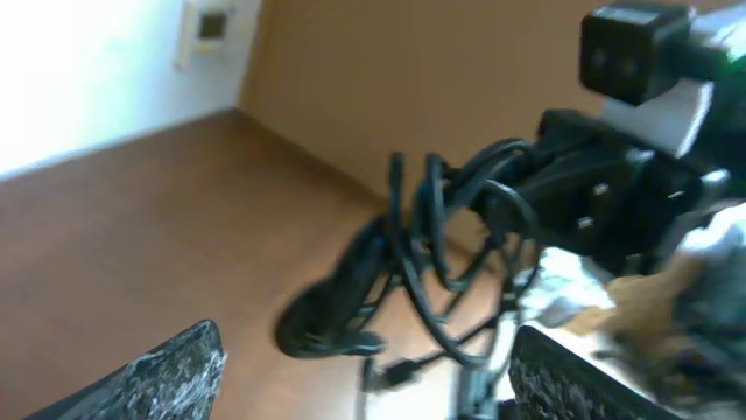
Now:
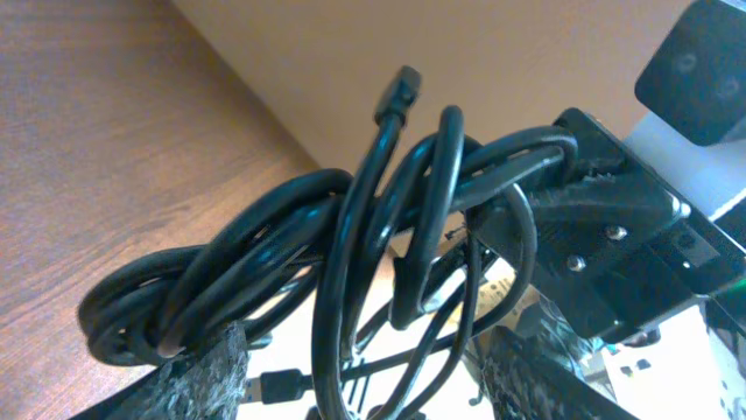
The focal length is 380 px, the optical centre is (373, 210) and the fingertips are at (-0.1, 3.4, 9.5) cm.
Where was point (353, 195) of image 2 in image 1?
[392, 227]
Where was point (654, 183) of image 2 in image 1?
[618, 144]
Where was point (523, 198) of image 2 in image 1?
[504, 188]
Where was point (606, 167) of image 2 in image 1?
[576, 145]
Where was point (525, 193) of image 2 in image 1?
[507, 184]
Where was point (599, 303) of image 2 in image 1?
[618, 246]
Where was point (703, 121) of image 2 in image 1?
[628, 91]
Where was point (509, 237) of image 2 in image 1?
[513, 217]
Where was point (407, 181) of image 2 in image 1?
[418, 208]
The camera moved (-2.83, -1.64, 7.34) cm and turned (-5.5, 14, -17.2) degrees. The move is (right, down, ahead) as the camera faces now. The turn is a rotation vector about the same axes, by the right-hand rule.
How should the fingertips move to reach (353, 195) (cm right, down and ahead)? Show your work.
In image 1: (392, 227)
Lens distortion: small
Without the rotation = (392, 227) rotated by (5.5, -14, 17.2) degrees = (299, 182)
Disparity in x = 299 − 353 = -54 px
Pixels from centre = 299 − 373 = -74 px
Depth = (focal length × move right − pixels from centre × move ahead) / disparity = (380 × (-2.83) − (-74) × 7.34) / (-54) = (-1075.4 − (-543.16)) / (-54) = -532.24 / (-54) = 9.9 cm
Right of the camera = (x − centre x) × depth / focal length = (353 − 373) × 9.9 / 380 = -0.5 cm
Down from the camera = (y − centre y) × depth / focal length = (195 − 210) × 9.9 / 380 = -0.4 cm
From the fingertips = (right, down, depth) − fingertips = (-0.5, -0.4, 9.9) − (-0.1, 3.4, 9.5) = (-0.4, -3.8, 0.4) cm
Would closing now pinch that exact spot? no
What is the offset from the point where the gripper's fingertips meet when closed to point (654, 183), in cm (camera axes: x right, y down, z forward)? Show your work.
In image 1: (618, 144)
Lens distortion: small
Without the rotation = (618, 144) rotated by (5.5, -14, 17.2) degrees = (518, 171)
Disparity in x = 518 − 654 = -136 px
Pixels from centre = 518 − 373 = 145 px
Depth = (focal length × move right − pixels from centre × move ahead) / disparity = (380 × (-2.83) − 145 × 7.34) / (-136) = (-1075.4 − 1064.3) / (-136) = -2139.7 / (-136) = 15.7 cm
Right of the camera ≈ 11.8 cm
Down from the camera ≈ -1.1 cm
From the fingertips = (right, down, depth) − fingertips = (11.8, -1.1, 15.7) − (-0.1, 3.4, 9.5) = (11.9, -4.5, 6.2) cm
Would closing now pinch that exact spot? no
